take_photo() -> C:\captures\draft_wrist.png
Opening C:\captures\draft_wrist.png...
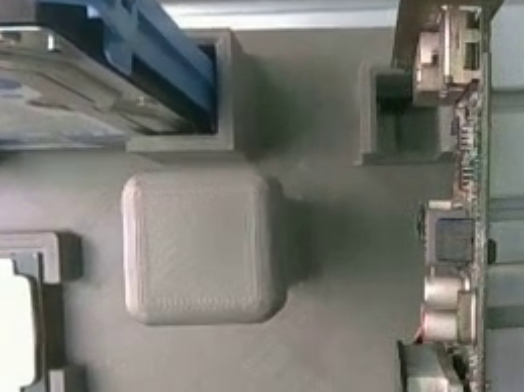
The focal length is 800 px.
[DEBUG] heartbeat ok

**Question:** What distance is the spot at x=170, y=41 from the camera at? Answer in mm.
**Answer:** 210 mm

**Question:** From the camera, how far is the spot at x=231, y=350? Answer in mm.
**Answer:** 291 mm

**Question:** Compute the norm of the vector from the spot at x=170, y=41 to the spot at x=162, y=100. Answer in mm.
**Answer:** 15 mm

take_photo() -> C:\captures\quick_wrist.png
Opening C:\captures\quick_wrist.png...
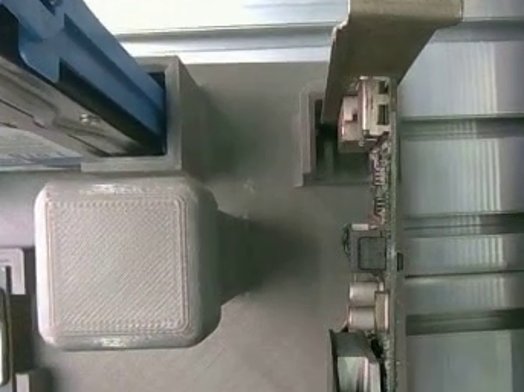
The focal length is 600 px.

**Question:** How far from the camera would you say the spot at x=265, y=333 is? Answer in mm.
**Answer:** 238 mm

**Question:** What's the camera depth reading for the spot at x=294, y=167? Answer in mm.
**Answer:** 244 mm

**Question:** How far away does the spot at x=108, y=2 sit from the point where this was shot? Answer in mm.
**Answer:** 263 mm

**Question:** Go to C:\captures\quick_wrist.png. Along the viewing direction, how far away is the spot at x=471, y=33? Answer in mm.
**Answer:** 247 mm

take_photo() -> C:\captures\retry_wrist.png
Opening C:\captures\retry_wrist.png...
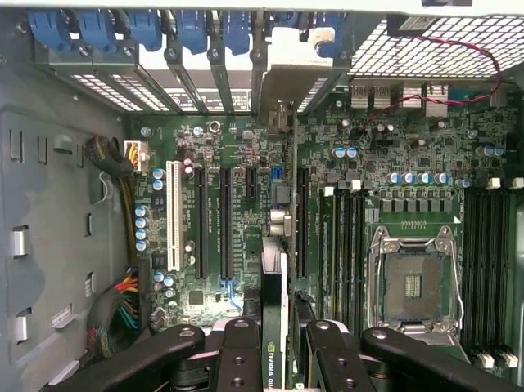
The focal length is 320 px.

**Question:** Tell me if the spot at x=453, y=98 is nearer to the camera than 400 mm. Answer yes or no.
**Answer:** yes

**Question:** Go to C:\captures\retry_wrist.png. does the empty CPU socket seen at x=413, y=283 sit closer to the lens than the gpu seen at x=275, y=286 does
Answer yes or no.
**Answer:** no

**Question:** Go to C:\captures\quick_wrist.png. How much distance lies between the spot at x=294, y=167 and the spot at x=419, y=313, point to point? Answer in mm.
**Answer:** 79 mm

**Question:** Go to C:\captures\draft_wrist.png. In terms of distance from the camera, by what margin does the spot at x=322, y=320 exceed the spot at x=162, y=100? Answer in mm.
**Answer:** 74 mm

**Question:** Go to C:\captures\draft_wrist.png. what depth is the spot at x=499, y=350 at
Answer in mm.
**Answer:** 284 mm

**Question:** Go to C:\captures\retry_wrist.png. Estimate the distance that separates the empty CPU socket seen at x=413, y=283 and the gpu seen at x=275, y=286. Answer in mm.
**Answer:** 187 mm

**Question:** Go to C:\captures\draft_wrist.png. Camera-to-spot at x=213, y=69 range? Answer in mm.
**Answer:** 258 mm

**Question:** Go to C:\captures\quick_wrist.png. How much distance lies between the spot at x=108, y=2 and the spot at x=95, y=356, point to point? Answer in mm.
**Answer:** 143 mm

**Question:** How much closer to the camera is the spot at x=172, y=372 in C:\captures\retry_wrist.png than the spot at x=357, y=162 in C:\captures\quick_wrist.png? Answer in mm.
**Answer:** 143 mm

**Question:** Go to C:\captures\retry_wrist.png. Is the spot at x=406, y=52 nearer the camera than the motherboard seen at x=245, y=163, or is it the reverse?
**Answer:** the spot at x=406, y=52

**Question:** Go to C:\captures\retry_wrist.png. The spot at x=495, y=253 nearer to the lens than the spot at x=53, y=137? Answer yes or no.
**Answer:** no

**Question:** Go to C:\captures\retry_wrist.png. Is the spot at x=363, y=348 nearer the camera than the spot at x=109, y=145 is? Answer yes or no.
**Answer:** yes

